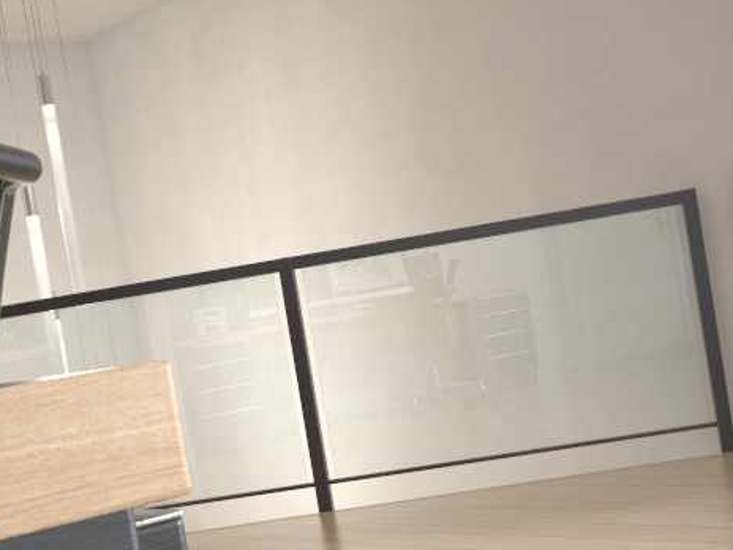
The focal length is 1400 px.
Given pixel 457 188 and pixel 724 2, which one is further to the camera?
pixel 457 188

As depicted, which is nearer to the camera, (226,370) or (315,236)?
(226,370)

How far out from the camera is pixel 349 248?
5.42m

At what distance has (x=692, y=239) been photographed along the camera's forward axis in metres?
5.25

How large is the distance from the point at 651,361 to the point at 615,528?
1.34 metres

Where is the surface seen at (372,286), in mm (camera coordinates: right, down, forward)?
(22, 47, 5426)

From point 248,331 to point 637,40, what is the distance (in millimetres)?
1894

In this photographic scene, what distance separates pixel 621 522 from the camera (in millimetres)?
4155

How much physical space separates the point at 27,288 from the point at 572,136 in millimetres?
4020

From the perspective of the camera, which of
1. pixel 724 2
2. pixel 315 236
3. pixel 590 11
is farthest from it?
pixel 315 236

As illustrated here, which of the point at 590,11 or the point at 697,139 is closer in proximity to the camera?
the point at 697,139

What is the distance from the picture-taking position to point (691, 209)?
5.25m

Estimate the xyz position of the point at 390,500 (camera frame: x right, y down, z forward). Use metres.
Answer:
(0.12, 1.14, 7.06)

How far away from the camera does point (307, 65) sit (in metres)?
7.19

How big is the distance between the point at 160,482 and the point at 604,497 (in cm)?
440

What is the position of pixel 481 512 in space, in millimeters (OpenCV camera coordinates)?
(393, 817, 4770)

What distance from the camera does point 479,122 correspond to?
20.5 feet

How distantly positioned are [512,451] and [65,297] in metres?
1.86

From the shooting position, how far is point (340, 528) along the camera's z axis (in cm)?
494

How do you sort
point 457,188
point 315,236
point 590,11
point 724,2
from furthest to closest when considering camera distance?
point 315,236 → point 457,188 → point 590,11 → point 724,2

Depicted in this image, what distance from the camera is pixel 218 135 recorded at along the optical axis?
7.91 metres

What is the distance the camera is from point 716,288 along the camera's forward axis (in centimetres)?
533

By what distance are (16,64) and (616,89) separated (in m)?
4.41
